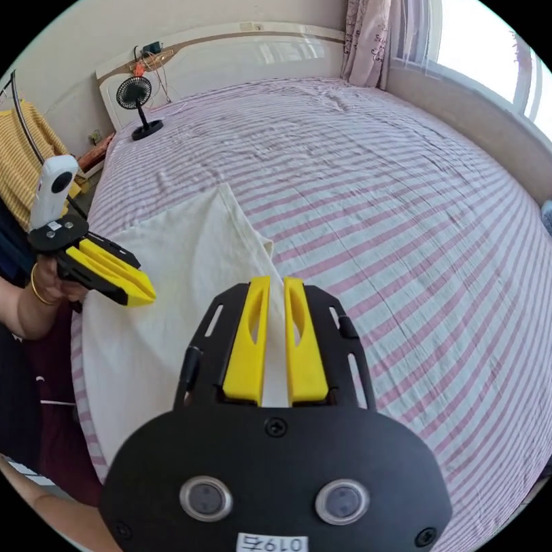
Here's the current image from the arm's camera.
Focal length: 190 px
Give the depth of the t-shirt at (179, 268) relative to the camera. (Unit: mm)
About 282 millimeters
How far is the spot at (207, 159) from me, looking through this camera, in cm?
About 49 centimeters
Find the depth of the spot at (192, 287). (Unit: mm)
About 263 millimeters
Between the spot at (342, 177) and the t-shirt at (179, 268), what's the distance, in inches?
About 16 inches
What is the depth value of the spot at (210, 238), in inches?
About 12 inches
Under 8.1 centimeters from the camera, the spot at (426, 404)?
Nope
